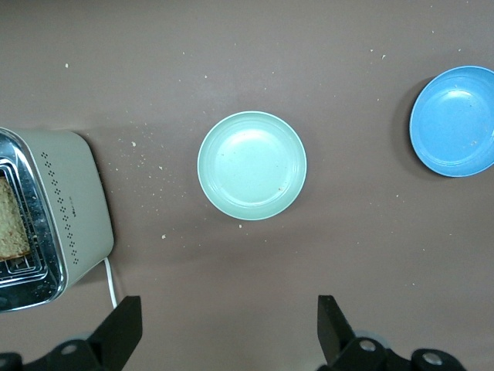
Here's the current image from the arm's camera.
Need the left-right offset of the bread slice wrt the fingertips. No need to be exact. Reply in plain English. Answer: The left/right displacement of the bread slice relative to the tool tip is 30cm to the left.
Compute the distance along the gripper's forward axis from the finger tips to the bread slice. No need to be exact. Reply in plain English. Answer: For the fingertips to be even with the bread slice, the arm must advance 22cm.
